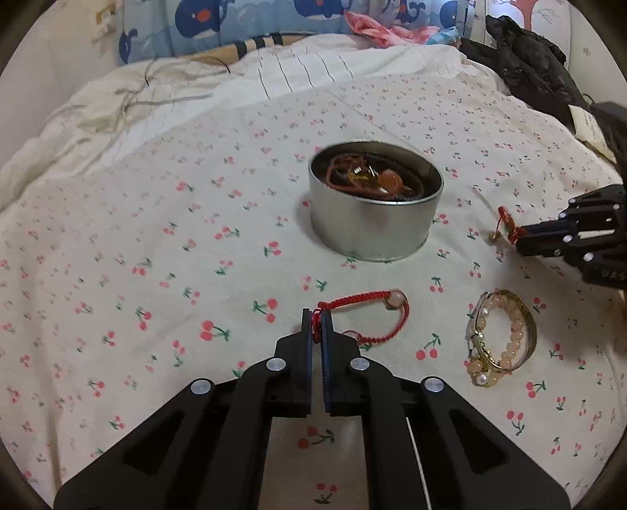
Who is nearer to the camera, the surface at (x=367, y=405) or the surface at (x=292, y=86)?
surface at (x=367, y=405)
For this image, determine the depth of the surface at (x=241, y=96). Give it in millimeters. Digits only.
409
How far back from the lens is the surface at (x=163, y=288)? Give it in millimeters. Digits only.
151
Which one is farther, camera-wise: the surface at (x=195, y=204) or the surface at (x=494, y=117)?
surface at (x=494, y=117)
